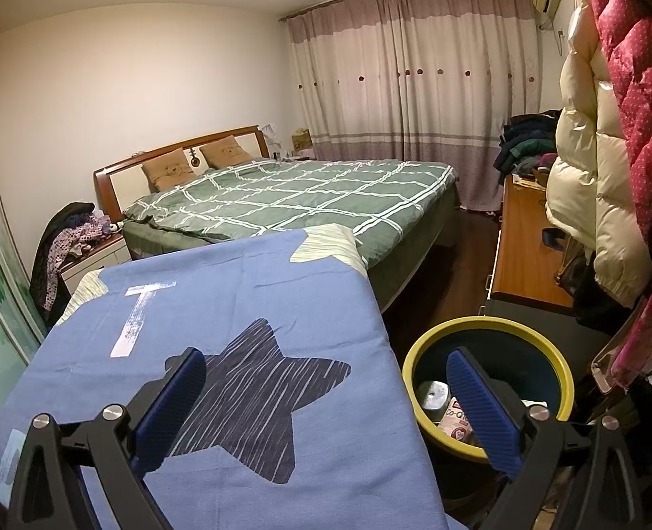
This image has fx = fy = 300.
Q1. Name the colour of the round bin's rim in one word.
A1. Yellow

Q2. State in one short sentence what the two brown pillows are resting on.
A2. The two brown pillows are on the bed by the headboard.

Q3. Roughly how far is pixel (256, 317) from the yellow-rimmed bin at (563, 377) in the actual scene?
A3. 42.7 cm.

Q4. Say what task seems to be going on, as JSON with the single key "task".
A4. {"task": "handling or spreading out bedding in a bedroom"}

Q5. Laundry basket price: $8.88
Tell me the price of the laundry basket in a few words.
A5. It costs $8.88.

